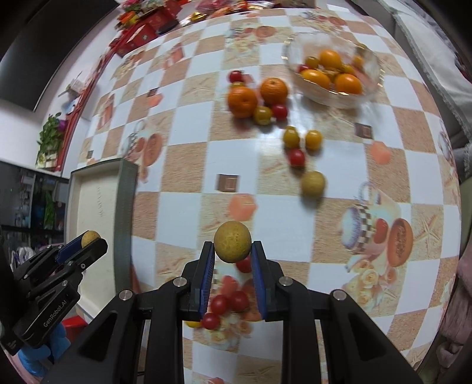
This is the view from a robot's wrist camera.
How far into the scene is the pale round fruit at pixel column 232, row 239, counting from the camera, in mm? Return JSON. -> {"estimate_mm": 107}
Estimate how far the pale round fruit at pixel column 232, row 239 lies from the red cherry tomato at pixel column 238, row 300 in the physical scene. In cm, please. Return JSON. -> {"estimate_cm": 9.4}
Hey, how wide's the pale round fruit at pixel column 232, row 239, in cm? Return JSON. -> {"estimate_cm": 2.3}
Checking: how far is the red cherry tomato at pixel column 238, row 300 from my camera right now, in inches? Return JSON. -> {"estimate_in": 6.4}
